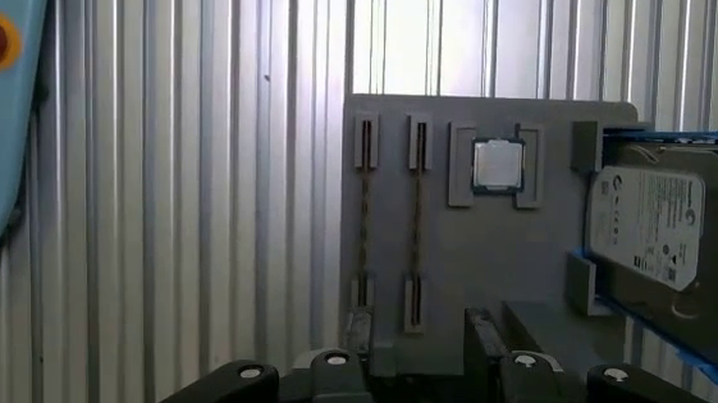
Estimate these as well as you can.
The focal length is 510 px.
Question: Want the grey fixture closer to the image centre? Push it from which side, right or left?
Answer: right

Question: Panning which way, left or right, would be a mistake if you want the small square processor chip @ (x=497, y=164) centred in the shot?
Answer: left

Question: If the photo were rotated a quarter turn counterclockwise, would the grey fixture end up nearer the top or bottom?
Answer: top

